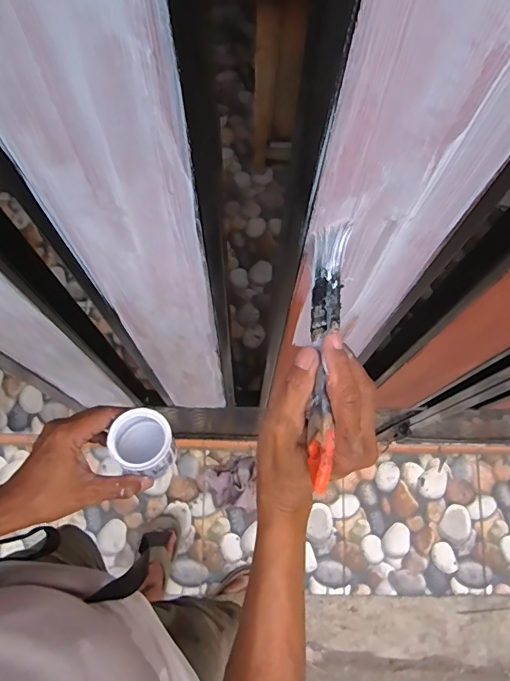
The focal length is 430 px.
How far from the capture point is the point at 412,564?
48.20 inches

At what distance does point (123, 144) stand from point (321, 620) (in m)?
1.340

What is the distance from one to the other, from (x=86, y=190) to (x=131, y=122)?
6.5 centimetres

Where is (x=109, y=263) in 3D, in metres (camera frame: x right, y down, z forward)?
(-0.113, -0.060, 0.338)

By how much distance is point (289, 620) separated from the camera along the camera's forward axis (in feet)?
0.987

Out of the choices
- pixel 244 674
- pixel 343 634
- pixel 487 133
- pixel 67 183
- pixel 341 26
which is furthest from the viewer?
pixel 343 634

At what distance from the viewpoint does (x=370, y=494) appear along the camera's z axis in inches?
49.62

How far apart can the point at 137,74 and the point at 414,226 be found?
190 millimetres

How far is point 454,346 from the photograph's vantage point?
1.660 feet

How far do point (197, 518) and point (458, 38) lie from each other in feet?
4.104

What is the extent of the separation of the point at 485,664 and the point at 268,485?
135.1 centimetres

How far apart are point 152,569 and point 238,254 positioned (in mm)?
988

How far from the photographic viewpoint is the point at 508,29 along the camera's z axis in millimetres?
173

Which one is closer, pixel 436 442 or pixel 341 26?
pixel 341 26

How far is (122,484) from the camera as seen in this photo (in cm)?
39.0

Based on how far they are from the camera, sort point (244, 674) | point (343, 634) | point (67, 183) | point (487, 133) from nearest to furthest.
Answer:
point (487, 133), point (67, 183), point (244, 674), point (343, 634)

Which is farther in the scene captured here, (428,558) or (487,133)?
(428,558)

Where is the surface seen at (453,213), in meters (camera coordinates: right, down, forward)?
(0.126, -0.080, 0.277)

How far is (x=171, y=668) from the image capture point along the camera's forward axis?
0.460 m

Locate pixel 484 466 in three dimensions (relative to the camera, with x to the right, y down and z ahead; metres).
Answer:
(0.680, 0.372, 1.279)

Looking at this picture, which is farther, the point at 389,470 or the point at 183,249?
the point at 389,470

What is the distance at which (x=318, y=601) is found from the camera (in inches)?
47.74

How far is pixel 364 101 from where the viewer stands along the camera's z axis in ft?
0.665
